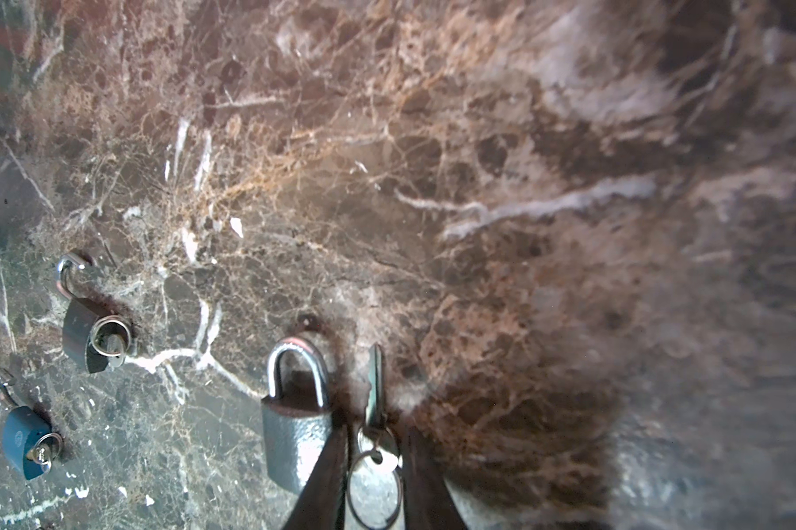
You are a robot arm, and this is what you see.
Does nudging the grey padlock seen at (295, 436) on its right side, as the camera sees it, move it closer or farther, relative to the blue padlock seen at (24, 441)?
closer

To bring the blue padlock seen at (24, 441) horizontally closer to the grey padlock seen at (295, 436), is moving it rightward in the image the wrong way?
no

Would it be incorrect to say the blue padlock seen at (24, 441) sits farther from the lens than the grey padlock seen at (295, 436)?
no

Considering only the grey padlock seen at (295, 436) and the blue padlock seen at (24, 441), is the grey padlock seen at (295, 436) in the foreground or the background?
the foreground

